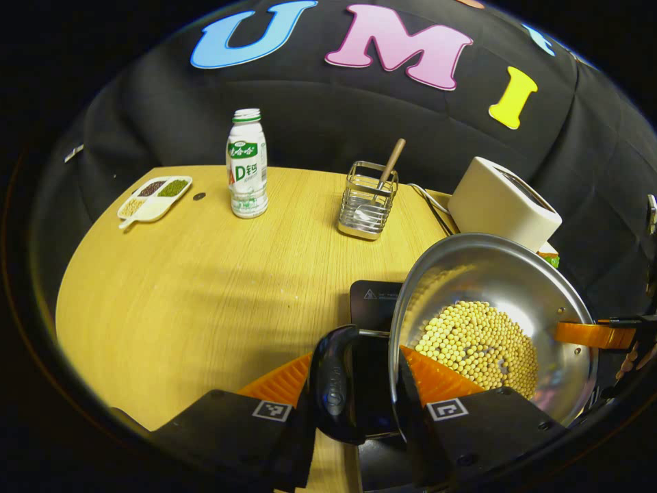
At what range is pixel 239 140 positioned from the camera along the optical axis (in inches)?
9.98

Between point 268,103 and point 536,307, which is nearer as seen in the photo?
point 536,307

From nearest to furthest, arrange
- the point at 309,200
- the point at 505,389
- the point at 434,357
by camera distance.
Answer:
the point at 505,389 < the point at 434,357 < the point at 309,200

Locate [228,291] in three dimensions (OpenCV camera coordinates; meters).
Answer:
(-0.128, 0.063, 0.253)

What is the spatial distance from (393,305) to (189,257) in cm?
28.8

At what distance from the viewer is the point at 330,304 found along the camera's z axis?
0.837 feet

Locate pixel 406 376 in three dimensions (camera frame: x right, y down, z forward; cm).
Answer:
(3.8, 7.6, 8.9)

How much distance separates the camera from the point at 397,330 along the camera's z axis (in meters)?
0.116

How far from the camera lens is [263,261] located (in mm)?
296

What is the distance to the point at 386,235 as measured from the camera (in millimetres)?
361

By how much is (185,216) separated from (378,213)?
34.9cm

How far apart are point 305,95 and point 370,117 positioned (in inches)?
7.25

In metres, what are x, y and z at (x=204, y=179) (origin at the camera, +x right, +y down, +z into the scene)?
(-0.305, -0.184, 0.449)

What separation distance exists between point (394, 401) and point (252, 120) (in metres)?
0.356

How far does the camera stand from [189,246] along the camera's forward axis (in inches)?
11.72

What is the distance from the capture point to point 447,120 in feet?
1.485

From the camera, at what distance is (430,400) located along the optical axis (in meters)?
0.066

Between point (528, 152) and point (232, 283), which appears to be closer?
point (232, 283)

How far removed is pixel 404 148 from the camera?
0.536 metres

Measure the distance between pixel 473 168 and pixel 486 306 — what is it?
31.7 centimetres

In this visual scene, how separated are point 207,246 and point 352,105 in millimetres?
497

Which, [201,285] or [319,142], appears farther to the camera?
[319,142]

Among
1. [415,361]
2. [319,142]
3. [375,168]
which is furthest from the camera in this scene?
[319,142]
